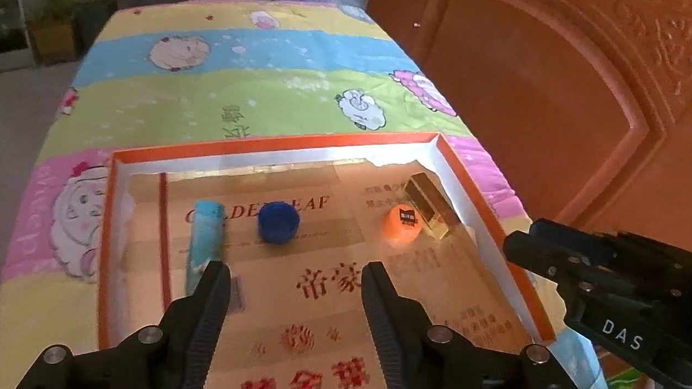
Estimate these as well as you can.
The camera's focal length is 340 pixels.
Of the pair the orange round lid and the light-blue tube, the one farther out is the orange round lid.
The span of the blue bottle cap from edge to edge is 1.2 inches.
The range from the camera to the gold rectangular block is 10.6 inches.
